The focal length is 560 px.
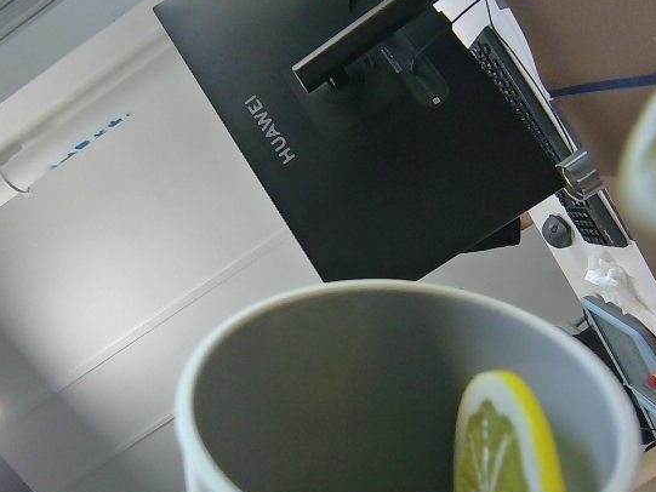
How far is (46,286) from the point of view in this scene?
2.719 metres

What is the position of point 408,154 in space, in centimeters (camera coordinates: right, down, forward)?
(10.1, -11.5, 70.8)

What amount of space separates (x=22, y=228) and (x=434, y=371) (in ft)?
9.648

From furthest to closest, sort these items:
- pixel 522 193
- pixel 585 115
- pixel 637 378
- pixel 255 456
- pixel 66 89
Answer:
pixel 66 89 → pixel 637 378 → pixel 522 193 → pixel 585 115 → pixel 255 456

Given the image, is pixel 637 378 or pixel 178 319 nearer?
pixel 637 378

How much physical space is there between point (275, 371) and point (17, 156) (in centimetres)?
237.7

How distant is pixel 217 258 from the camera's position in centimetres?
270.8

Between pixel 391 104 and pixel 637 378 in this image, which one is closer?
pixel 391 104

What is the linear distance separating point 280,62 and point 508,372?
2.252 ft

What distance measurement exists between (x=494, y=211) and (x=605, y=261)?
1.715 ft

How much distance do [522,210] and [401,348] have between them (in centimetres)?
59.1

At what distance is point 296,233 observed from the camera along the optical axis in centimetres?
71.1

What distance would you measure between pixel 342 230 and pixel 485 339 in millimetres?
572

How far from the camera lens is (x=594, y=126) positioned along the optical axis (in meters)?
0.604

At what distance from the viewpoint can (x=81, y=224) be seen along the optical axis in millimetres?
2685

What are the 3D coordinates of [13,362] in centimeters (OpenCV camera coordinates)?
(-155.1, 57.8, 276.1)

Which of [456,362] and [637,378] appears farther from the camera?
[637,378]

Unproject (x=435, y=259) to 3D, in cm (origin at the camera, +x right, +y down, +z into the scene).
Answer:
(13.2, 1.7, 68.3)

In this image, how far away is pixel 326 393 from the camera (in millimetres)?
138

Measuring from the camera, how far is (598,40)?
506 millimetres

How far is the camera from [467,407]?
0.455ft

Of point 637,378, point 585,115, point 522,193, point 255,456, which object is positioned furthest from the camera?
point 637,378

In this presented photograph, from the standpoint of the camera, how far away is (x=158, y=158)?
8.675ft
